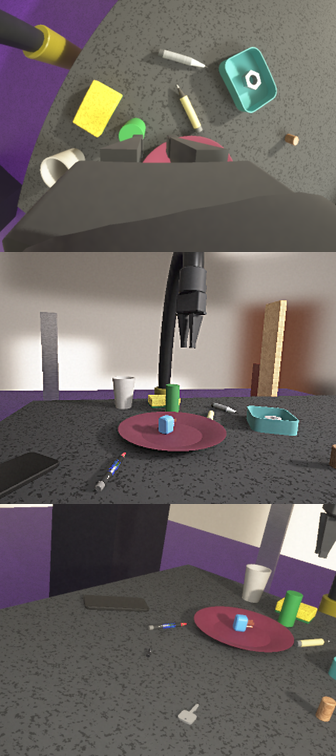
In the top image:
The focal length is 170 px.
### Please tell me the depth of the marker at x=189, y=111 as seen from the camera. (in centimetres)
35.8 cm from the camera.

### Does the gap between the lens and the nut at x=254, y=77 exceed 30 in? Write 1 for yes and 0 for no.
0

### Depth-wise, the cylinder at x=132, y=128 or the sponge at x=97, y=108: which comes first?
The nearer one is the cylinder.

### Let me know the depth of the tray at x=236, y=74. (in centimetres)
36.8 cm.

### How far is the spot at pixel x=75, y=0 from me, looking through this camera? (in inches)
36.0 in or so.

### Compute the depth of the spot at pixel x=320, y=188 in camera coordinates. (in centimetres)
That's 47.1 cm.

